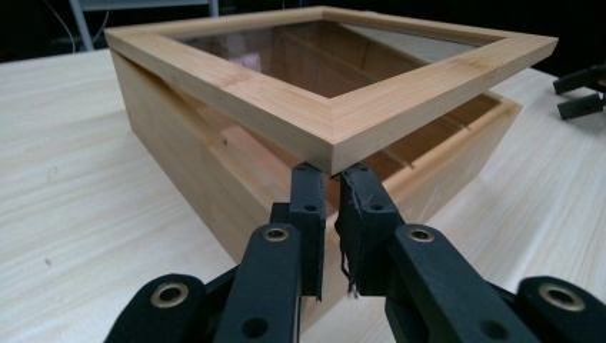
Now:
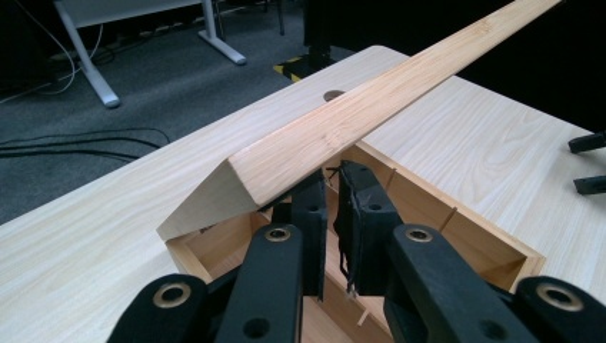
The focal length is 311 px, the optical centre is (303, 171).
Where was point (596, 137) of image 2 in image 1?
[581, 73]
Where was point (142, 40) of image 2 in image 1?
hidden
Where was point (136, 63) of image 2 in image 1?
hidden
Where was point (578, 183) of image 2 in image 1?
[562, 108]
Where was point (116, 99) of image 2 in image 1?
hidden
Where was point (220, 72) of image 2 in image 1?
hidden
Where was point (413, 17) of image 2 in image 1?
[410, 13]
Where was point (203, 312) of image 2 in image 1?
on the gripper
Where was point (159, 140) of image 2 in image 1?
hidden
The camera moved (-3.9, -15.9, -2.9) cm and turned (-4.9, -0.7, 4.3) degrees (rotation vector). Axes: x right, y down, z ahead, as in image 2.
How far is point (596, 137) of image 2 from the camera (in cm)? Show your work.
In image 1: (581, 73)
Lens distortion: small
With the camera's turn undone = (581, 73) rotated by (4.9, 0.7, -4.3) degrees = (588, 20)
Disparity in y = 20 - 137 = -117 px
Pixels from centre = 20 - 171 = -151 px
Depth = (focal length * move down - pixels from centre * move ahead) / disparity = (311 * (-15.9) - (-151) * (-2.9)) / (-117) = (-4944.9 - 437.9) / (-117) = -5382.8 / (-117) = 46.0 cm
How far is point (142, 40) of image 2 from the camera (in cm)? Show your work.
In image 1: hidden, so can't triangulate
Depth ~ 199.6 cm
